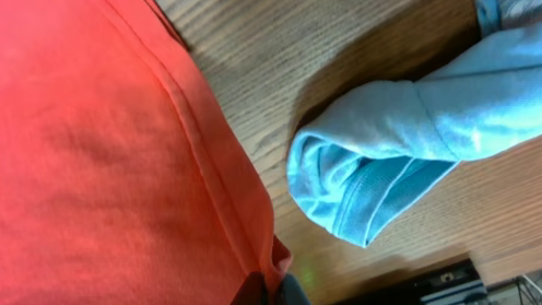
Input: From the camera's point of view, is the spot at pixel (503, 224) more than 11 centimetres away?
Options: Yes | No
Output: Yes
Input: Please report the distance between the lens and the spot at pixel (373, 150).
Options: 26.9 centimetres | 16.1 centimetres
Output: 16.1 centimetres
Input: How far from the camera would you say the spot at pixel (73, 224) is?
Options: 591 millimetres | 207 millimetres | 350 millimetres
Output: 207 millimetres
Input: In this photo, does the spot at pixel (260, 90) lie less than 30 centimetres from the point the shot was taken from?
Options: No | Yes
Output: Yes
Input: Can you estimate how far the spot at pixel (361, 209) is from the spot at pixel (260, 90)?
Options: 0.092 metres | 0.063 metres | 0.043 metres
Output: 0.092 metres
